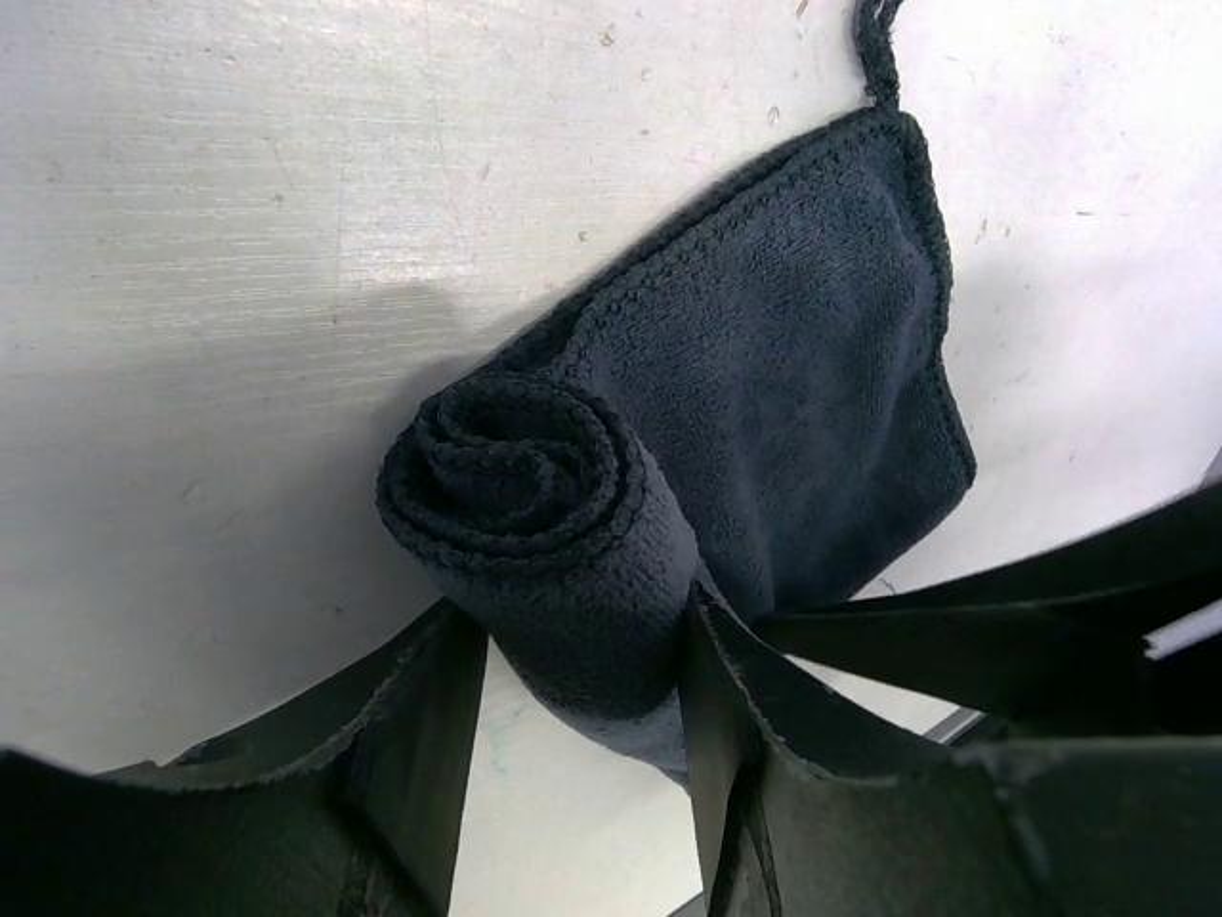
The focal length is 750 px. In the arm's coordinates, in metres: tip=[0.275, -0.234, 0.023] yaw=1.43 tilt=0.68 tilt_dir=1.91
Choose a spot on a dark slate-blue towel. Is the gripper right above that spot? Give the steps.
Dark slate-blue towel: pixel (732, 415)
Where the gripper would land: (582, 587)
Gap right in the picture ≈ 0.046 m
Gap up in the picture ≈ 0.021 m
Picture right, in the arm's axes = (cos(yaw), sin(yaw)) = (cos(1.43), sin(1.43)) = (0.140, 0.990)
Picture up, in the arm's axes = (-sin(yaw), cos(yaw)) = (-0.990, 0.140)
Move = gap right · picture right + gap up · picture up = 0.046 · (0.140, 0.990) + 0.021 · (-0.990, 0.140) = (-0.014, 0.048) m
Target = tip + move = (0.275, -0.234) + (-0.014, 0.048) = (0.261, -0.186) m
Distance to move = √((-0.014)² + 0.048²) = 0.050 m
Lined up (within 0.02 m)? 0.050 ≥ 0.02, so no
